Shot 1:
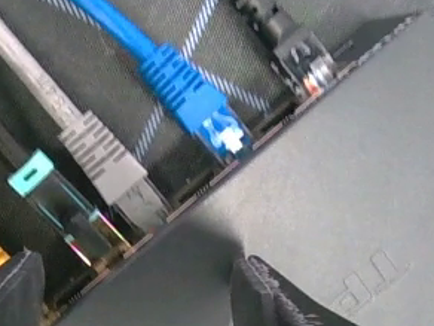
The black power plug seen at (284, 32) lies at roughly 0.16 m from the camera.
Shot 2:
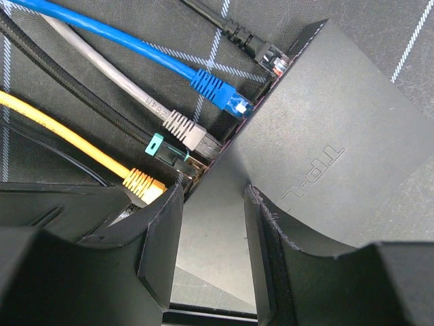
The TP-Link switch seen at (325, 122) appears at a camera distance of 0.14 m.
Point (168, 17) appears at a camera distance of 0.14 m.
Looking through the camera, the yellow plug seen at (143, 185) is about 0.15 m away.
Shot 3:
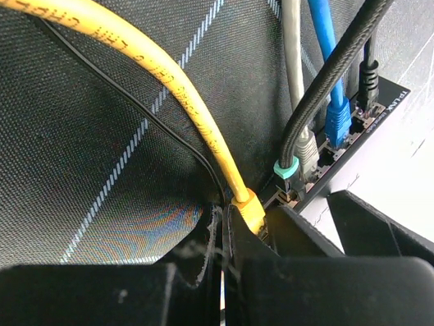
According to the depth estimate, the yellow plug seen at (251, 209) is 0.15 m from the camera.
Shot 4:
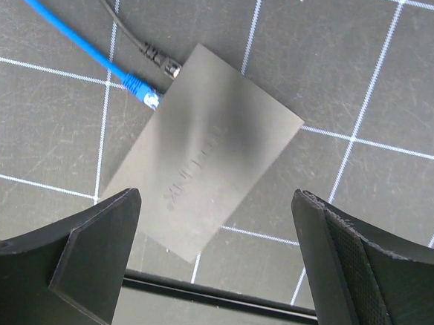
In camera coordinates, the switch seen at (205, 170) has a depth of 0.24 m.
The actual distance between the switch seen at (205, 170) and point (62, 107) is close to 0.14 m.
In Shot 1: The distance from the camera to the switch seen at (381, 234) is 0.16 m.
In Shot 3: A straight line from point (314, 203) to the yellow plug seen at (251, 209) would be 0.05 m long.
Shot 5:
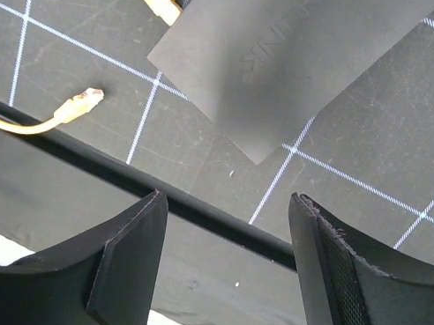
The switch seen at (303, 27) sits 0.19 m from the camera.
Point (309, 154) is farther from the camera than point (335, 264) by 0.16 m.
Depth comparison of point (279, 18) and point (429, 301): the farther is point (279, 18).
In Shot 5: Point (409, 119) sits 0.22 m from the camera.
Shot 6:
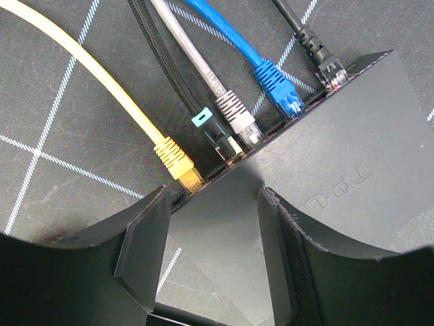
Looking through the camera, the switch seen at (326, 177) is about 0.15 m away.
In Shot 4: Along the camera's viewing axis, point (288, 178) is 0.26 m out.
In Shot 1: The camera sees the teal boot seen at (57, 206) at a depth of 0.14 m.
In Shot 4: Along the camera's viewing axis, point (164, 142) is 0.23 m out.
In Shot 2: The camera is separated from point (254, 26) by 0.14 m.
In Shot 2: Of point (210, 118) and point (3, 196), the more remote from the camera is point (210, 118).
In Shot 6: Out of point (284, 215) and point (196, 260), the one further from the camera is point (196, 260).
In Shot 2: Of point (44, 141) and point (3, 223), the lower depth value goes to point (3, 223).
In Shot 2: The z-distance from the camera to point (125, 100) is 0.15 m.
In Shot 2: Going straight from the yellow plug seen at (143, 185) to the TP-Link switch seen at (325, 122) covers 0.11 m.
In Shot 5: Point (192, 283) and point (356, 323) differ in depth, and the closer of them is point (356, 323).
